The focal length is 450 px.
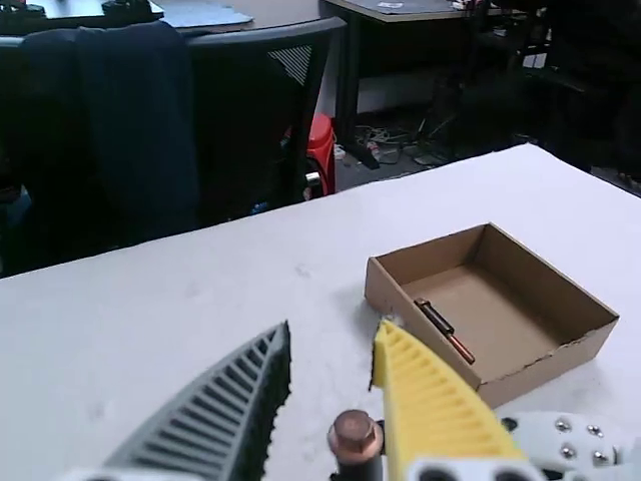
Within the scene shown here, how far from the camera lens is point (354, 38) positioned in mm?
2235

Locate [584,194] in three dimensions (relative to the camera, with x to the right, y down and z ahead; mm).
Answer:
(411, -75, 713)

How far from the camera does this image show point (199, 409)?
0.093 meters

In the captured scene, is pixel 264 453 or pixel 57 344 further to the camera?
pixel 57 344

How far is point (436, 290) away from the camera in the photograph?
539mm

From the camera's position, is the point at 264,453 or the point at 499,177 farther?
the point at 499,177

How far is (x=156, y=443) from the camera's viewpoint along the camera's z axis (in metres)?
0.085

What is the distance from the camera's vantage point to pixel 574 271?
22.23 inches

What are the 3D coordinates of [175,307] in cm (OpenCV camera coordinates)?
(-16.2, 7.1, 50.1)

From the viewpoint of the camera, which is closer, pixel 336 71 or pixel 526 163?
pixel 526 163

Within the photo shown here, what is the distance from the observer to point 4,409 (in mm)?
398

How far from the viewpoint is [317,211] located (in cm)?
66.5

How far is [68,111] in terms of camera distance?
67.9 centimetres

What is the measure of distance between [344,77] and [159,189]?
1.813 m

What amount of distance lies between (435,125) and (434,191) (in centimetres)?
194.1

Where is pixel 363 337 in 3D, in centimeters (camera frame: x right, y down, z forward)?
(4.2, 9.8, 46.9)

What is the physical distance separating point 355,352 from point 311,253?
0.546 ft

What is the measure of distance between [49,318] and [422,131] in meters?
2.328

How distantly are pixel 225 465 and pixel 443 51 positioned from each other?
2930 millimetres

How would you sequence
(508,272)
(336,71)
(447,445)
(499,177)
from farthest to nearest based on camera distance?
1. (336,71)
2. (499,177)
3. (508,272)
4. (447,445)

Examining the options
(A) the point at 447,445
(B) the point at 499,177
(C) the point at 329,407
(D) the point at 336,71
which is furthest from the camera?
(D) the point at 336,71

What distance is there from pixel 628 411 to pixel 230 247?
1.514ft

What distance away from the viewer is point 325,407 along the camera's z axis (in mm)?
396
